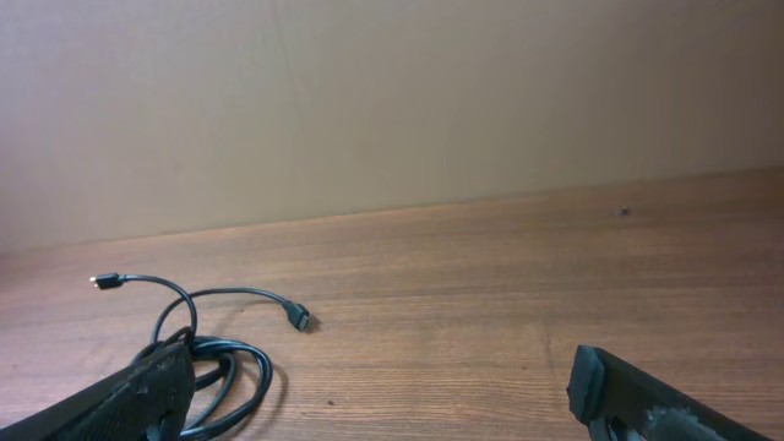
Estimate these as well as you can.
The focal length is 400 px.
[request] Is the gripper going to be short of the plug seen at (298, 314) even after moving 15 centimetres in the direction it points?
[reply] Yes
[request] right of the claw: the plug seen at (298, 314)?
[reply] No
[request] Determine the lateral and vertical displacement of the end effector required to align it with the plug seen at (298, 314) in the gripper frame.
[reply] Left by 9.5 centimetres, then down by 18.9 centimetres
